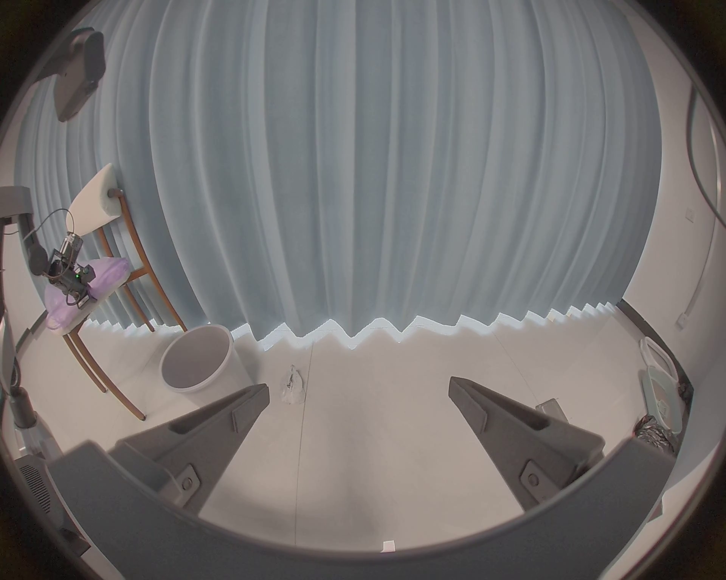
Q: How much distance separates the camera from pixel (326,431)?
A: Roughly 47.9 cm from the viewpoint.
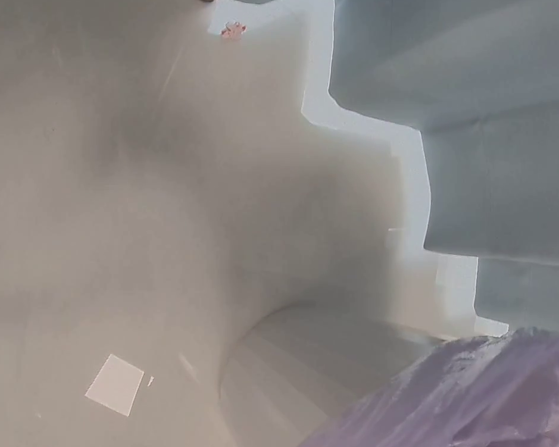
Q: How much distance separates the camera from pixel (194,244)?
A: Roughly 28.4 cm from the viewpoint.
